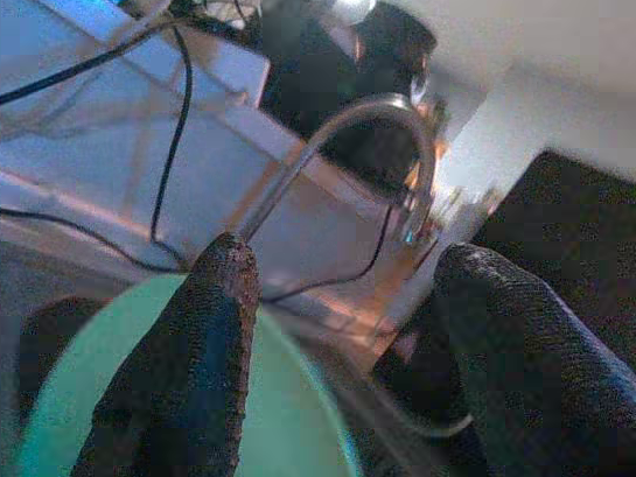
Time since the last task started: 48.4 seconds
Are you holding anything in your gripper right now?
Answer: No, my gripper fingers are apart with nothing held between them.
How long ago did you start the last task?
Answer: I started the last task 48.4 seconds ago.
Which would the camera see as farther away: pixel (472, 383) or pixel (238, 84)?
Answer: pixel (238, 84)
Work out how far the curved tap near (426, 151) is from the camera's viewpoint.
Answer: 43.3 cm
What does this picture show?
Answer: It shows two dark gripper fingers in front of a curved metal tap, with a pale green round object below and cables behind.
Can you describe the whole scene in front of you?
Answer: I see a tilted, slightly blurry view of what looks like a sink area, with a curved metal tap in the middle and a pale green round object below it. Dark cables run across a light surface behind the tap, and there are dark objects in the background. My two dark, textured gripper fingers reach in from the bottom of the view.
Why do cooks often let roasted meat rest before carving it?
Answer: Resting helps the meat keep more of its juices when it is cut.
